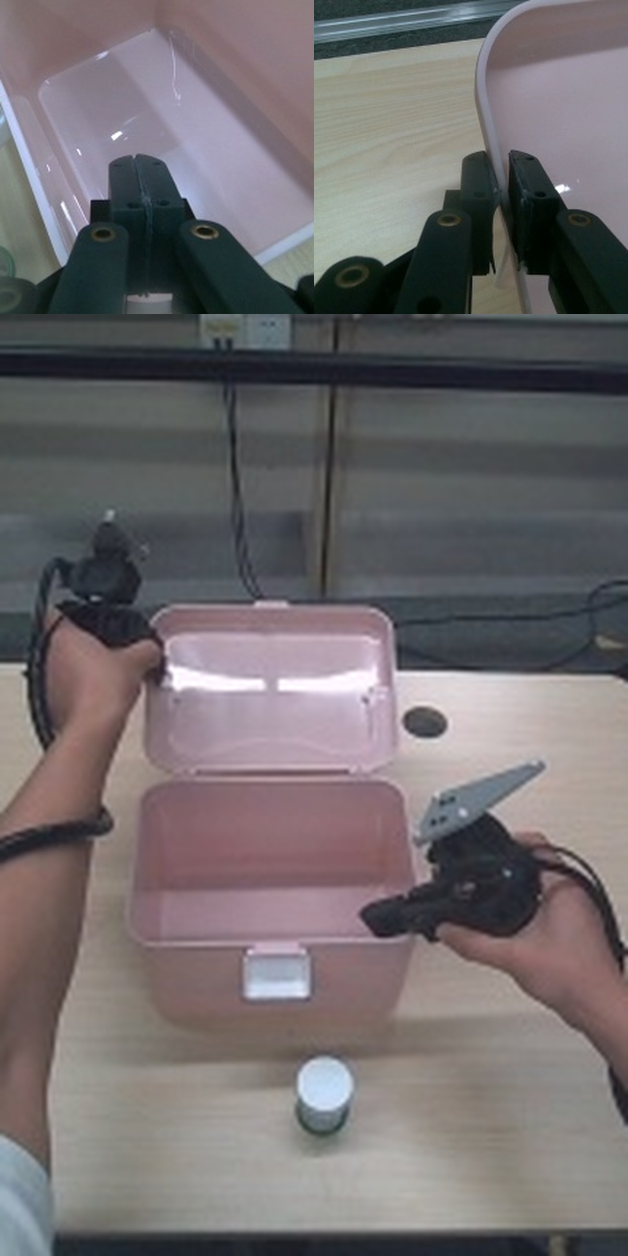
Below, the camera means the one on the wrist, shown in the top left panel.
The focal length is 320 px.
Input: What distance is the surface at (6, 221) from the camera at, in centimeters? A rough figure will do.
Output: Somewhere near 21 cm.
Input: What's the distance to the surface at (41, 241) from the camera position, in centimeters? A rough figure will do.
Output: I'd estimate 21 cm.
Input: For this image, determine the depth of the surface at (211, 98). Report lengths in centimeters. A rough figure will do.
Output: 26 cm or so.
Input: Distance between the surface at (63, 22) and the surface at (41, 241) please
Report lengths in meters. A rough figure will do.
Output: It's about 0.17 m.
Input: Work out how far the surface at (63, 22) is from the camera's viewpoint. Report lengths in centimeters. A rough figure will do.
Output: Estimated at 24 cm.
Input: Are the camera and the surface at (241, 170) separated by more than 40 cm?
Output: no
